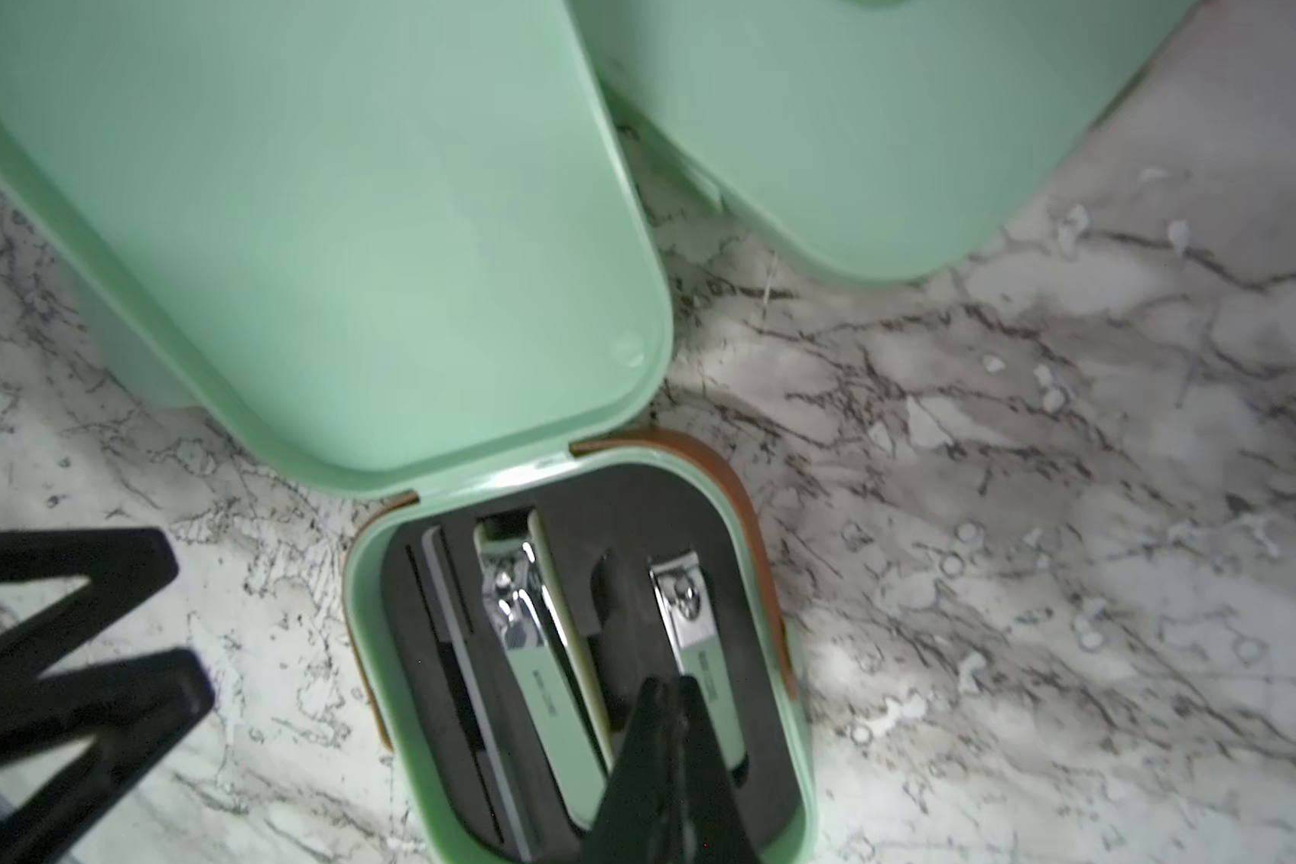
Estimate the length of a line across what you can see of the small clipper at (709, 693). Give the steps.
Actual span ≈ 5.3 cm
Endpoints: (672, 559), (730, 768)
Span in pixels = √((730 − 672)² + (768 − 559)²) = 217 px
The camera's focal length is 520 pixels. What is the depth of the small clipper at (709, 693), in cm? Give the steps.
Distance from the camera = focal length × actual span ÷ span in pixels = 520 × 5.3 ÷ 217 = 12.7 cm
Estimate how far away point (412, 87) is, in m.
0.08
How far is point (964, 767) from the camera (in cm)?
12.7
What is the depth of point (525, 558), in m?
0.12
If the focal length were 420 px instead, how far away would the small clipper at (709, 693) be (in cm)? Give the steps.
Distance from the camera = focal length × actual span ÷ span in pixels = 420 × 5.3 ÷ 217 = 10.3 cm
